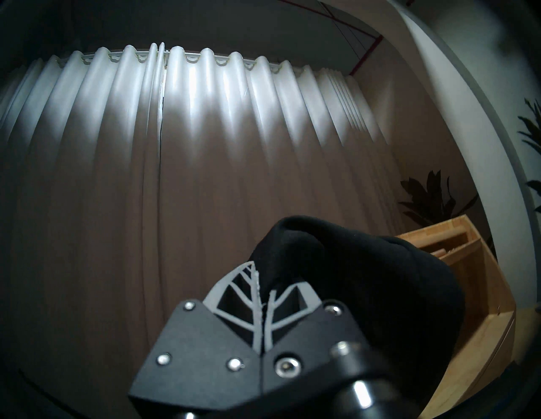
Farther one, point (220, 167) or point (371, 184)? point (371, 184)
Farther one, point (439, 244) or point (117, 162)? point (117, 162)
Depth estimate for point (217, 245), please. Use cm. 104.3 cm
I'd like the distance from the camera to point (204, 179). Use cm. 115.9 cm
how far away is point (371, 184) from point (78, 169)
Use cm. 184.8 cm
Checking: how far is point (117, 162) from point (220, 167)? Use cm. 55.3 cm
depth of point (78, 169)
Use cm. 90.5 cm
